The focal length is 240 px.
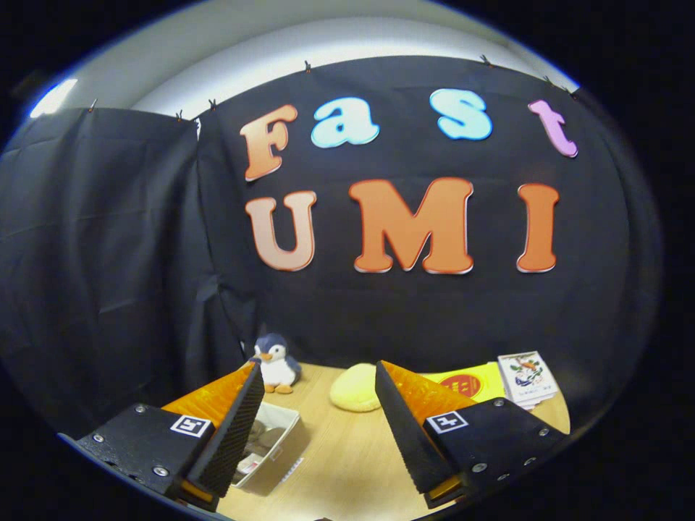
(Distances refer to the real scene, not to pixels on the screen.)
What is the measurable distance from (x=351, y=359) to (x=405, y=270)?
44.1cm

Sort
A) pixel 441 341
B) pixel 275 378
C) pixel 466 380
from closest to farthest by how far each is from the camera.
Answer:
1. pixel 466 380
2. pixel 275 378
3. pixel 441 341

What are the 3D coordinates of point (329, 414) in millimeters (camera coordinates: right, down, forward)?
(-34, 479, 515)

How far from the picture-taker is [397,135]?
652mm

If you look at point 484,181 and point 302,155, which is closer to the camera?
point 484,181

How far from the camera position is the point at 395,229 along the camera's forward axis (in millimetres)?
706

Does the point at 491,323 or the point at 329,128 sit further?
the point at 329,128

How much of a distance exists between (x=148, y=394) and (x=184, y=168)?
131.3 cm

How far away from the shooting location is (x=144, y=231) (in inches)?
28.92

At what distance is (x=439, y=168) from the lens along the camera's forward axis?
0.625m

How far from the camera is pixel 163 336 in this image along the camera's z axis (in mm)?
725

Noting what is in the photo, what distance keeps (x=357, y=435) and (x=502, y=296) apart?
60.8 centimetres

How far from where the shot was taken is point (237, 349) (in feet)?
3.309

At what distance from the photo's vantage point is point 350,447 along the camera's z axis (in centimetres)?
39.0

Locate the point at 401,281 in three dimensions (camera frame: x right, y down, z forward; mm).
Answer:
(170, 75, 729)

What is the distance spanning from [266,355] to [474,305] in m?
0.645

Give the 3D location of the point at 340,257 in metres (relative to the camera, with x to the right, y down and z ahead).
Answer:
(-0.022, -0.010, 0.794)

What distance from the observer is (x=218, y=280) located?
101.5 centimetres

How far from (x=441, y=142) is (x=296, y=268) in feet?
2.336

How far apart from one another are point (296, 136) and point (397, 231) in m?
0.577

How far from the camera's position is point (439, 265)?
0.677 metres

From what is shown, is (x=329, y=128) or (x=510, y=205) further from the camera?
(x=329, y=128)

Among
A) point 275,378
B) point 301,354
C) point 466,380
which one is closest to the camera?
point 466,380
